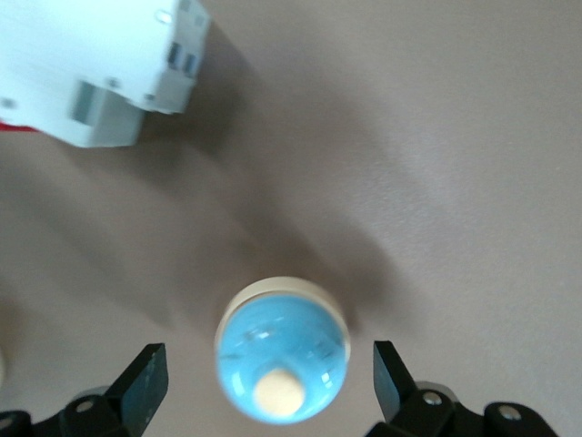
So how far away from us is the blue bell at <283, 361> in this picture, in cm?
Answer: approximately 13.9 centimeters
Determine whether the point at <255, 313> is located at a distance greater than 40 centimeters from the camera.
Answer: no
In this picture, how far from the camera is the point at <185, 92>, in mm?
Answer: approximately 151 millimeters
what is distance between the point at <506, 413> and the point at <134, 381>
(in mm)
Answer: approximately 115 millimeters
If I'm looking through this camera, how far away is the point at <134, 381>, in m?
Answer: approximately 0.119 meters
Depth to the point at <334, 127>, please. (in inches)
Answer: approximately 6.1 inches
